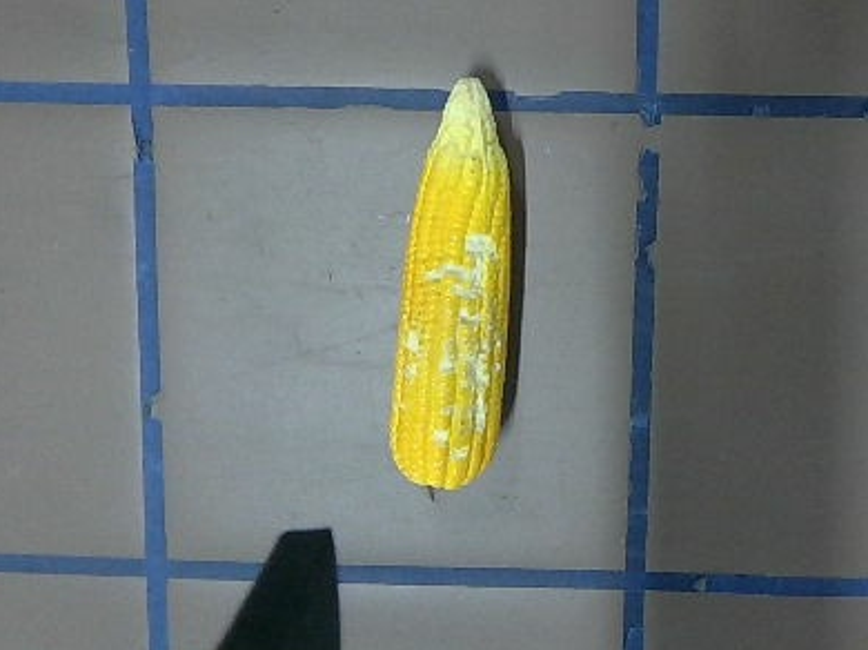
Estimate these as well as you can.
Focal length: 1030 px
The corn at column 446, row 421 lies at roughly 45.4 cm from the camera.
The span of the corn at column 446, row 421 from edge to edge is 4.6 cm.
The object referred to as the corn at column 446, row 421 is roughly 18.2 cm long.
